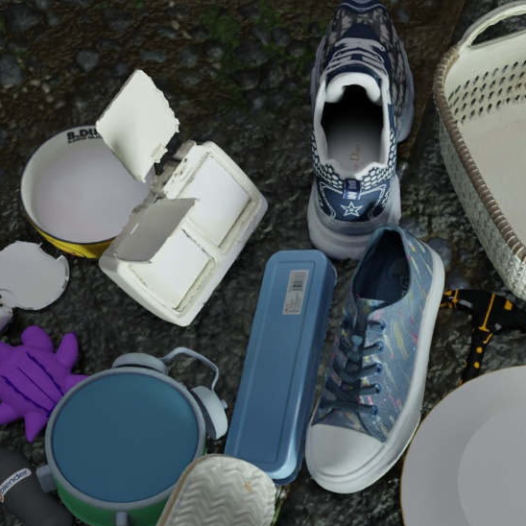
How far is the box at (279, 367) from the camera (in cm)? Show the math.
Edge pixels: (318, 250), (275, 482)
Real span across the view ≈ 20.5 cm
Span in pixels = sqrt((318 - 275)^2 + (482 - 250)^2) = 236 px
Focal length ≈ 880 px
Depth = focal length * real span / span in pixels = 880 * 20.5 / 236 = 76.4 cm
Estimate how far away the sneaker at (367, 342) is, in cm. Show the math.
Edge pixels: (416, 237), (341, 493)
Real span across the view ≈ 22.1 cm
Span in pixels = sqrt((416 - 341)^2 + (493 - 237)^2) = 267 px
Depth = focal length * real span / span in pixels = 880 * 22.1 / 267 = 72.8 cm
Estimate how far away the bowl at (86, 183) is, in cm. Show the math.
Edge pixels: (111, 150), (41, 235)
Real span across the view ≈ 9.8 cm
Span in pixels = sqrt((111 - 41)^2 + (235 - 150)^2) = 110 px
Depth = focal length * real span / span in pixels = 880 * 9.8 / 110 = 78.4 cm
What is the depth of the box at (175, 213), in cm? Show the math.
Edge pixels: (97, 119), (237, 258)
Real span across the view ≈ 16.0 cm
Span in pixels = sqrt((237 - 97)^2 + (258 - 119)^2) = 197 px
Depth = focal length * real span / span in pixels = 880 * 16.0 / 197 = 71.5 cm
